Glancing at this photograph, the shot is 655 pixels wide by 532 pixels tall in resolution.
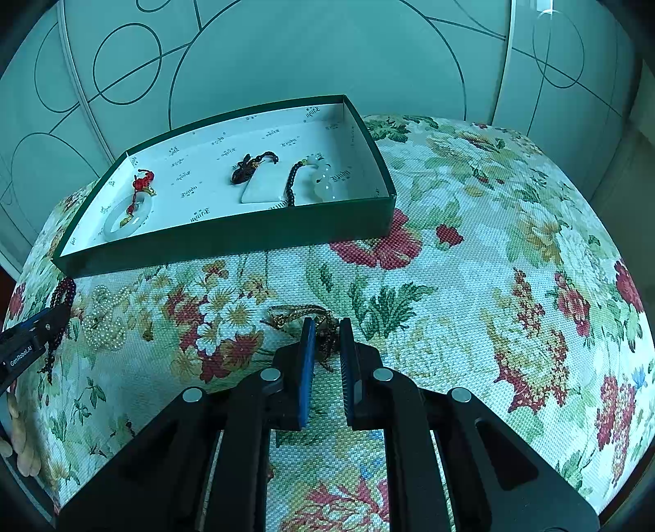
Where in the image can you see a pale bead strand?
(321, 180)

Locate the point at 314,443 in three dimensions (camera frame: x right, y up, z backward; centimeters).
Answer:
(-0.6, -8.4, -9.6)

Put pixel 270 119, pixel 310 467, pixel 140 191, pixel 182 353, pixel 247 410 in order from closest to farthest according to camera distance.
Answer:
pixel 247 410 → pixel 310 467 → pixel 182 353 → pixel 140 191 → pixel 270 119

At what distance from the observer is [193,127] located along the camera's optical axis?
10.30 inches

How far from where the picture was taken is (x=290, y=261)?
6.28 inches

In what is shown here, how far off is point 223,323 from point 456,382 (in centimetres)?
13.3

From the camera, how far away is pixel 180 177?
0.779 ft

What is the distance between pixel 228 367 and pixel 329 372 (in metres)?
0.054

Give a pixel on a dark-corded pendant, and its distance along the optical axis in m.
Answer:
(262,180), 0.205 m

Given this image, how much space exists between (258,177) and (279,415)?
19.5cm

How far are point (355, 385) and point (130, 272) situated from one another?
20.0cm

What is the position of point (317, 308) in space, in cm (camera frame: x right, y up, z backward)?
(-0.6, -2.5, -13.9)

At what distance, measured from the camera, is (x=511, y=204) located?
0.600 ft

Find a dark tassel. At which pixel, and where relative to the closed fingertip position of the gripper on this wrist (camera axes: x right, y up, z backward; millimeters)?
[328,335], offset (-1, -1, 1)

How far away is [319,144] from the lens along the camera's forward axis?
0.801 ft

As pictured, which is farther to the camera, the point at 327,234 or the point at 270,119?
the point at 270,119

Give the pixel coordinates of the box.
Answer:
(225,233)

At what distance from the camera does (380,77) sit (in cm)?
28.5

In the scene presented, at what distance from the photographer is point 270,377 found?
72 mm

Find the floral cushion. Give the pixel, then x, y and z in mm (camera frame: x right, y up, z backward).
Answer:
(491, 266), at (112, -2, -147)

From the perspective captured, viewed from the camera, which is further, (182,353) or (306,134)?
(306,134)

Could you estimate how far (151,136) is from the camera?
0.313 metres
